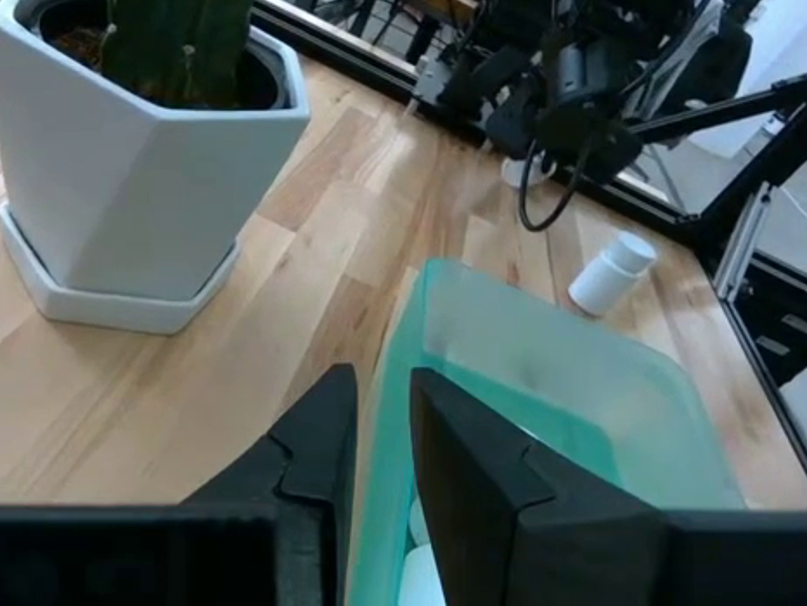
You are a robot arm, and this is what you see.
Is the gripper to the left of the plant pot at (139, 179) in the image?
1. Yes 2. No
2
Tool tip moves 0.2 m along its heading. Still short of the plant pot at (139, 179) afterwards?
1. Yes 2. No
2
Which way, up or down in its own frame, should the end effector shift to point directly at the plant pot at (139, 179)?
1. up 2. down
1
